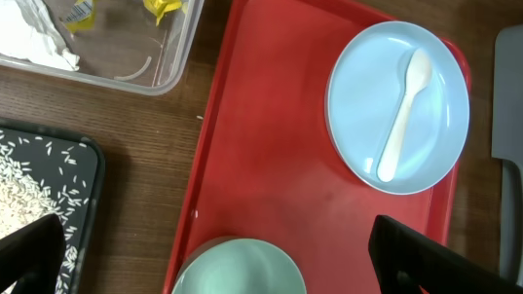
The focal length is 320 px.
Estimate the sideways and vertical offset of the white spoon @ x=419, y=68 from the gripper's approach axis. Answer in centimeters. right 22.7 cm, then down 3.2 cm
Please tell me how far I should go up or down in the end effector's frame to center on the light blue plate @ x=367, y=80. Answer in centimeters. down 4.1 cm
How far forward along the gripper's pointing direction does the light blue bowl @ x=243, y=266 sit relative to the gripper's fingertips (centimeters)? 13.4 cm
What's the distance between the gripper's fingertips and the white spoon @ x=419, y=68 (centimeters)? 35.8 cm
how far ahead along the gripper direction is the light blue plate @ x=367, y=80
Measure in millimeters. 259 mm
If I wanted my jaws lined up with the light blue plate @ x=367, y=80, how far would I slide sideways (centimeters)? right 16.2 cm
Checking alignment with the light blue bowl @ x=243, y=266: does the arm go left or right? right
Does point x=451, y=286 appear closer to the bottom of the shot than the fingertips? yes
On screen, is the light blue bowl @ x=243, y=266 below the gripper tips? yes
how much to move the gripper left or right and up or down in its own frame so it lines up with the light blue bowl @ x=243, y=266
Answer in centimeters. right 2.3 cm, then down 18.1 cm
